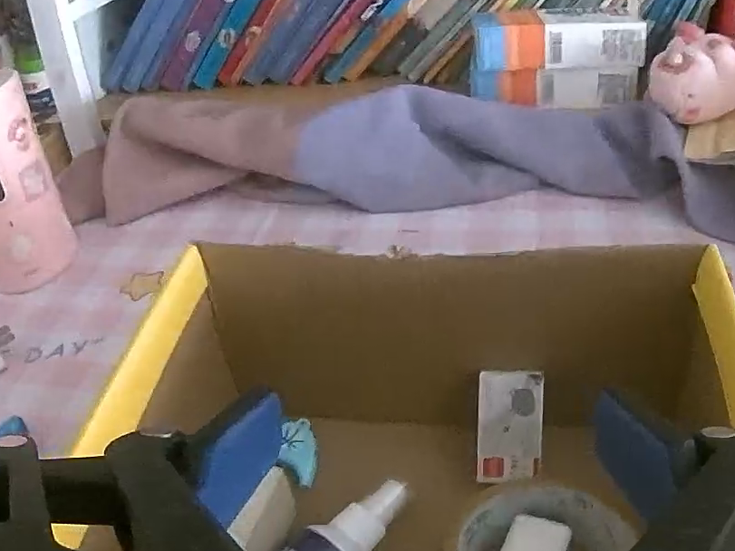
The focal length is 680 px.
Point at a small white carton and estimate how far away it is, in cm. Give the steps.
Pixel: (508, 426)
Endpoints: (477, 426), (542, 428)
Size in pixels = √((542 - 477)² + (428 - 426)²) = 65 px
Real size ≈ 3.1 cm
Depth = focal length × real size / size in pixels = 680 × 3.1 / 65 = 32.4 cm
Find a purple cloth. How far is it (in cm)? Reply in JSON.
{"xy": [386, 151], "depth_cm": 52.2}
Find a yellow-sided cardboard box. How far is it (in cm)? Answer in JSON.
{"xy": [725, 323], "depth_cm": 24.3}
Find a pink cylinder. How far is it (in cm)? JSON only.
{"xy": [4, 188], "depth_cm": 42.2}
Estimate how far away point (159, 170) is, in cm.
54.9
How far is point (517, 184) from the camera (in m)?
0.538
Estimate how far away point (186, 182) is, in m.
0.549
